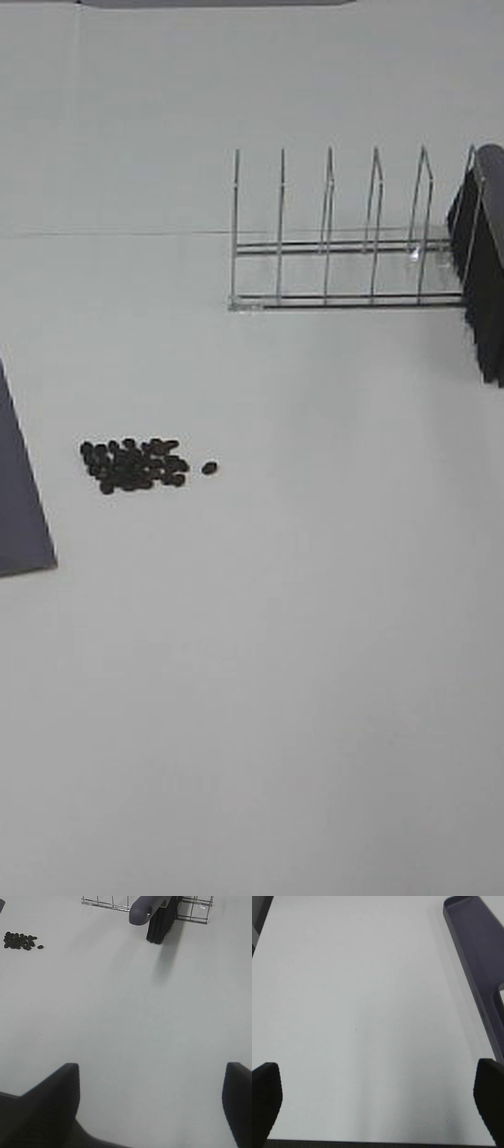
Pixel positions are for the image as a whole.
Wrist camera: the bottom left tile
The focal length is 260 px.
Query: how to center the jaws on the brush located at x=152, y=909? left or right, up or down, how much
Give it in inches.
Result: 0.3 inches to the right and 3.0 inches up in the gripper's frame.
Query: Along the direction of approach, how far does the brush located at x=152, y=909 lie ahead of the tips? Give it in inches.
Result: Around 12.5 inches forward.
